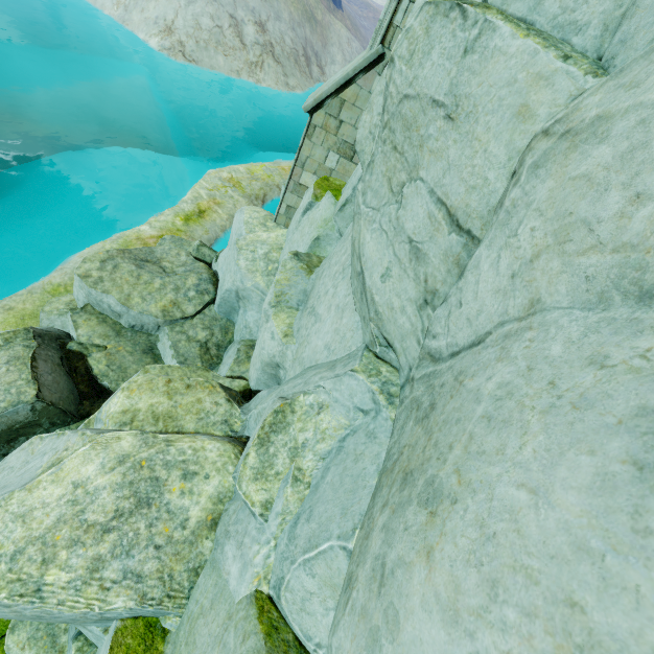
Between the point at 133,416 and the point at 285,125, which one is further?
the point at 285,125

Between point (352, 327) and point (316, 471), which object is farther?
point (352, 327)

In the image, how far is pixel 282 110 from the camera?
97.6 feet

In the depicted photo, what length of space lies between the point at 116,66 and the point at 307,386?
108ft

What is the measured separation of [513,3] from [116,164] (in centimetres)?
2178

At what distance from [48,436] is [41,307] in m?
10.1

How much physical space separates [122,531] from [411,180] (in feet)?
13.7

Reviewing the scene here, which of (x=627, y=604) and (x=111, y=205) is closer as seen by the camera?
(x=627, y=604)

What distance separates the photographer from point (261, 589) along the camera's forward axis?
9.08ft

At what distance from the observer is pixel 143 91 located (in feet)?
80.7

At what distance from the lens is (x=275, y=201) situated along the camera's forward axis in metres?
20.9

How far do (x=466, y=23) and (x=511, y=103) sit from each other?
0.56 meters

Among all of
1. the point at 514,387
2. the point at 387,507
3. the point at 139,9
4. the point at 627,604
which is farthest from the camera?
the point at 139,9

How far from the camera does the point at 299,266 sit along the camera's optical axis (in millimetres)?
6133

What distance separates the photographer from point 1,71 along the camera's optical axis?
21.2m

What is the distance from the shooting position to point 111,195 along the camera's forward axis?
16.9 metres

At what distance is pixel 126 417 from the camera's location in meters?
4.68

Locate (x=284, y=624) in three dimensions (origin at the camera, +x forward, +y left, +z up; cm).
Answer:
(261, 33, -230)

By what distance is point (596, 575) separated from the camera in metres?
0.64

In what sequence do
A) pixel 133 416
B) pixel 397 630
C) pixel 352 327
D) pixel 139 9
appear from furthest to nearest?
1. pixel 139 9
2. pixel 133 416
3. pixel 352 327
4. pixel 397 630

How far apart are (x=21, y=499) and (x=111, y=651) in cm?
160

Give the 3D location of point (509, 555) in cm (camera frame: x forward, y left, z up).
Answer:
(79, -43, -53)

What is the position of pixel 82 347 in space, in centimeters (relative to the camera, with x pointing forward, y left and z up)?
(779, 575, -47)
